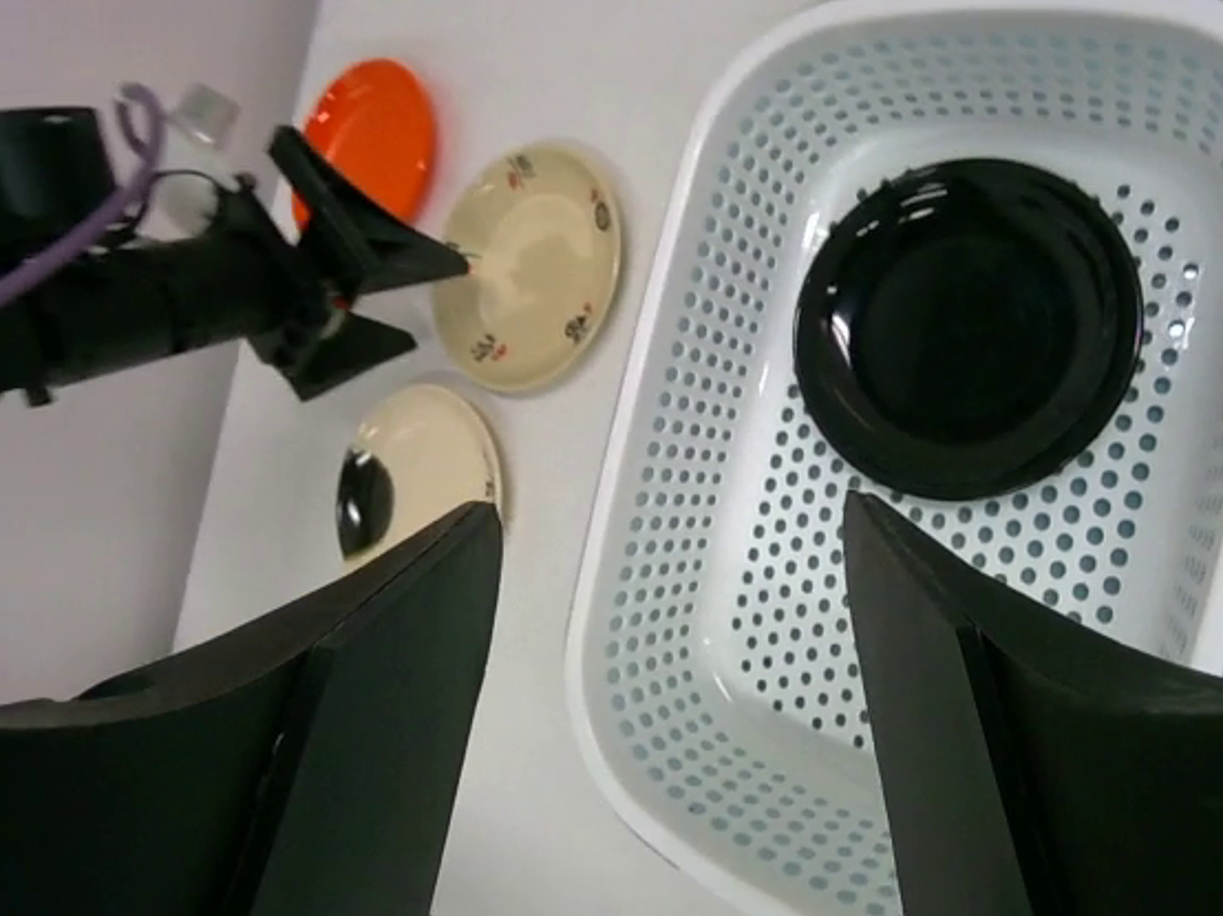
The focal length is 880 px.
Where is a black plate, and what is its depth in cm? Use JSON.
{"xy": [970, 314], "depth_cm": 37.9}
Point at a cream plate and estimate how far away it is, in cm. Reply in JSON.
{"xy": [537, 219], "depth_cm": 54.3}
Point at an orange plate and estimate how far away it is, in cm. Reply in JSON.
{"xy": [371, 126], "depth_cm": 63.4}
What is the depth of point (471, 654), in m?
0.128
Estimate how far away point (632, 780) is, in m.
0.365
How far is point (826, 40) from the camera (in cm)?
35.8
